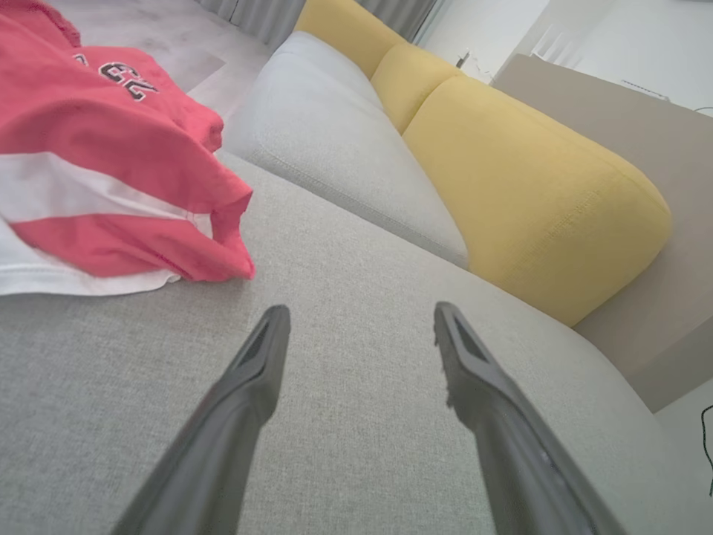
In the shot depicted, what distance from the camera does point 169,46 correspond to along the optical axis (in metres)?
1.73

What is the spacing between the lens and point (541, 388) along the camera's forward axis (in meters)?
0.42

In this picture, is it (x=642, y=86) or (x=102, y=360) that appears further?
(x=642, y=86)

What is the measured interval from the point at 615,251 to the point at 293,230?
0.70 m

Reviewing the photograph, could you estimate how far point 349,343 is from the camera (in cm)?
29.9

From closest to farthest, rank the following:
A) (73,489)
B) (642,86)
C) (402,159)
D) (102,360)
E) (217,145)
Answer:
(73,489), (102,360), (217,145), (402,159), (642,86)

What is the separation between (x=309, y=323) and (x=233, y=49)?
268.4 centimetres

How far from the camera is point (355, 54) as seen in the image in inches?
95.41

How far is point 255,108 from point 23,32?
594mm

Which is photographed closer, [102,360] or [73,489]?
[73,489]

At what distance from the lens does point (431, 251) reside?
772mm

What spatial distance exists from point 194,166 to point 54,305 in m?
0.11

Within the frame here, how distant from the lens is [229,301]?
26.3cm

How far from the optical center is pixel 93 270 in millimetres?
211

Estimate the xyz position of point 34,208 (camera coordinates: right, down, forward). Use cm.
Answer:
(-17.7, -3.2, 19.3)

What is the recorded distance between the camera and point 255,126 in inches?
26.51

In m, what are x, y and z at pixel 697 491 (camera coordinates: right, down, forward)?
(0.474, 0.313, 0.484)
